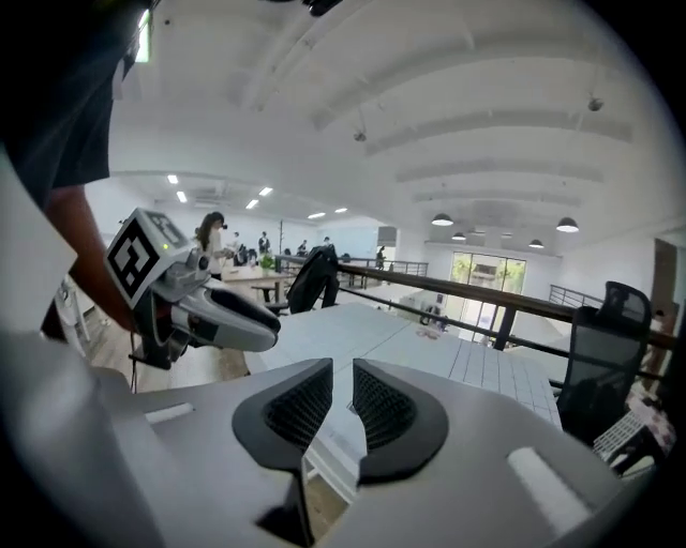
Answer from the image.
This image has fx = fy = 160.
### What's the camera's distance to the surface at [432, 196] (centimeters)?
391 centimetres

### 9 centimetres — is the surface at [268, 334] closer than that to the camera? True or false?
false

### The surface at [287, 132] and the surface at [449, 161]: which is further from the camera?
the surface at [449, 161]

